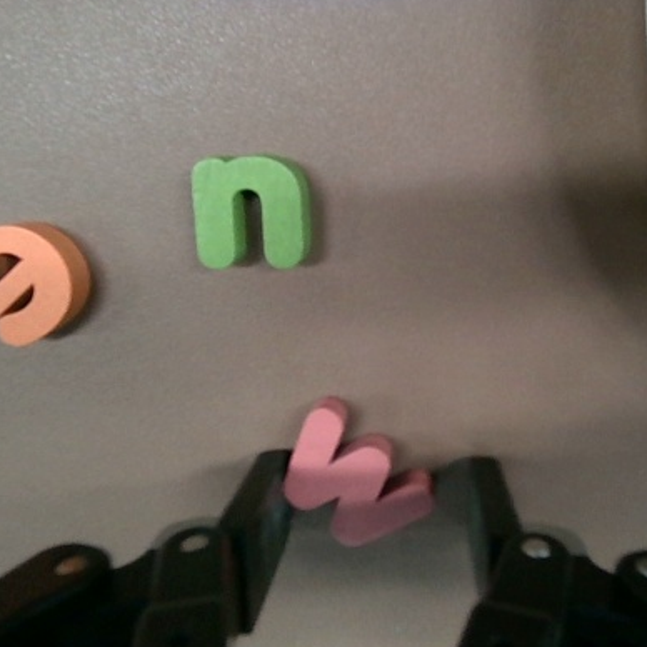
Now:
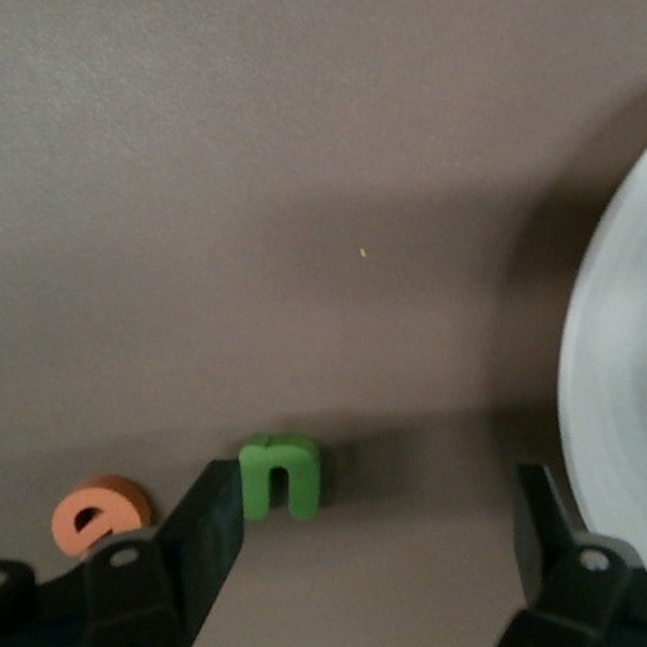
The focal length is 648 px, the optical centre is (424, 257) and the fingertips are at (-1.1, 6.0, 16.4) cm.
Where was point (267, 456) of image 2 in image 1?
[229, 176]
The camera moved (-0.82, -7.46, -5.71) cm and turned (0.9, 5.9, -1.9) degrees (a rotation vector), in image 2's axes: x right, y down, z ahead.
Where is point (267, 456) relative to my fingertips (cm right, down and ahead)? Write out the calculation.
In image 1: (229, 176)
Lens distortion: small
Without the rotation = (229, 176) rotated by (-0.9, -5.9, 1.9) degrees = (157, 176)
Shift in y = 176 - 456 = -280 px
Pixels from centre = 176 - 257 = -81 px
Depth = (focal length * move down - pixels from centre * move ahead) / shift = (648 * (-7.46) - (-81) * (-5.71)) / (-280) = (-4834.08 - 462.51) / (-280) = -5296.59 / (-280) = 18.9 cm
Right of the camera = (x - centre x) * depth / focal length = (267 - 424) * 18.9 / 648 = -4.6 cm
Down from the camera = (y - centre y) * depth / focal length = (456 - 257) * 18.9 / 648 = 5.8 cm
From the fingertips = (right, down, depth) - fingertips = (-4.6, 5.8, 18.9) - (-1.1, 6.0, 16.4) = (-3.5, -0.2, 2.5) cm
If I closed now, would that point be between the fingertips? no
